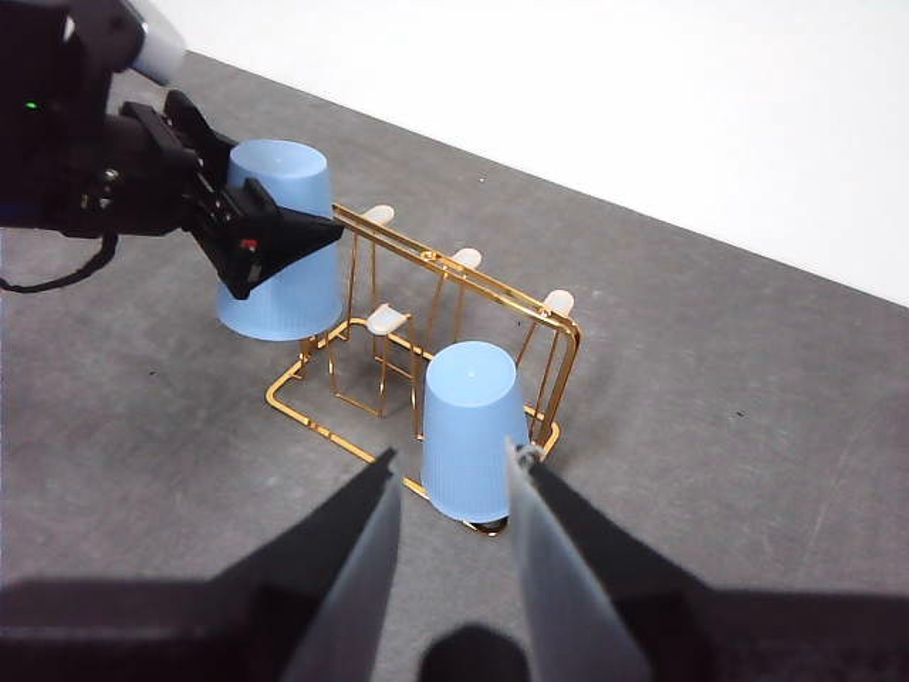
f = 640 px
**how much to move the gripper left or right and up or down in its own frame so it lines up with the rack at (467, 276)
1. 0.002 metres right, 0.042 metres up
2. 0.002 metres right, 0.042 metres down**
2

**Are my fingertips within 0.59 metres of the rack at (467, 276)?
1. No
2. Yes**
2

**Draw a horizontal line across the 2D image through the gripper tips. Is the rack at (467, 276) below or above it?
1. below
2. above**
2

